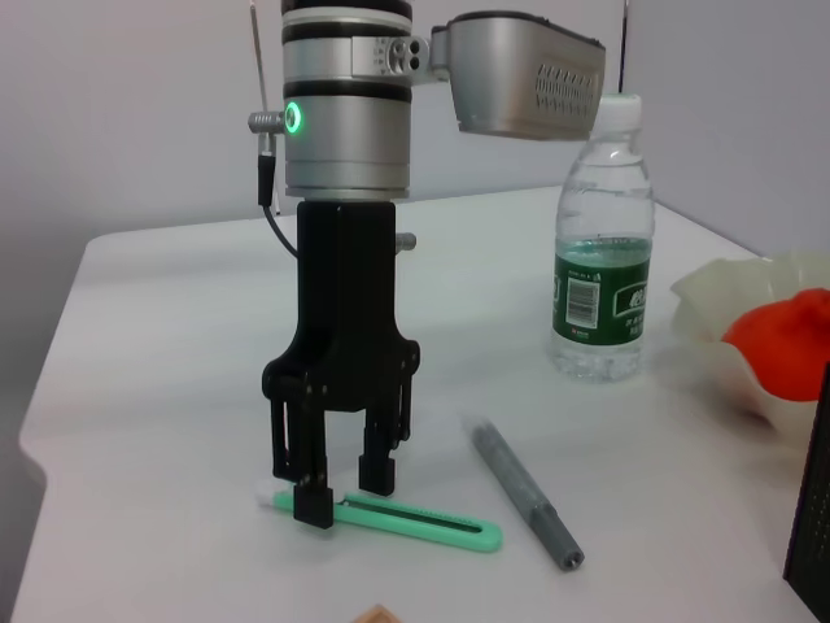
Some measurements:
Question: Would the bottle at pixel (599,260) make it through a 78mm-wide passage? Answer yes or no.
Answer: Yes

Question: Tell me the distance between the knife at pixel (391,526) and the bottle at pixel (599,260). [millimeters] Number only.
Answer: 209

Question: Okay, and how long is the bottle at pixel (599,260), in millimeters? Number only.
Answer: 180

